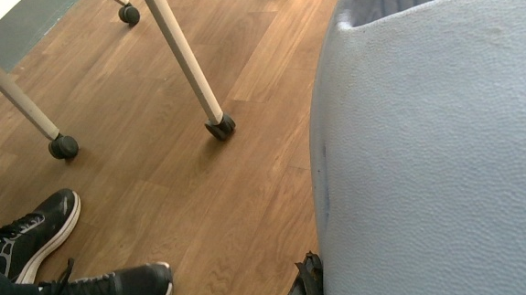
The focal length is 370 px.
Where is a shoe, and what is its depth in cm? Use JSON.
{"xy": [35, 235], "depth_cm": 67.2}
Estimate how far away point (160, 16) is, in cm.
57.0
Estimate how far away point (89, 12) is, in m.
1.273
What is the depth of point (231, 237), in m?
0.606
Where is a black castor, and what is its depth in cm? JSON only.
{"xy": [224, 129], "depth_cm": 70.8}
